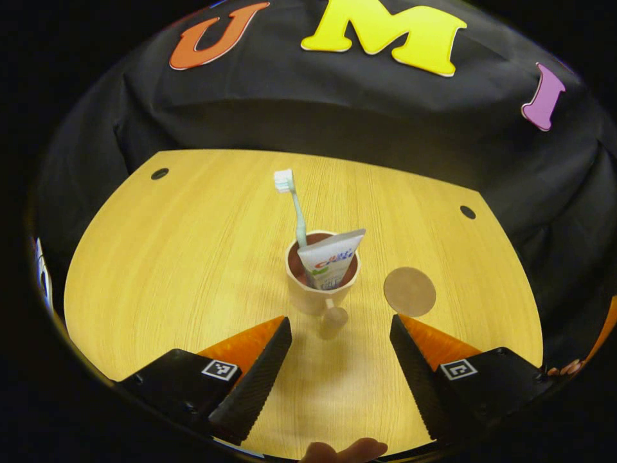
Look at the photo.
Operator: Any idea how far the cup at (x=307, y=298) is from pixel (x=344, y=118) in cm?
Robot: around 39.4cm
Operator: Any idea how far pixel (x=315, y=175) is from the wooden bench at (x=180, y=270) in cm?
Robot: around 32.9cm
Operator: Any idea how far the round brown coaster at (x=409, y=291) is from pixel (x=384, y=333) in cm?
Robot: around 7.9cm
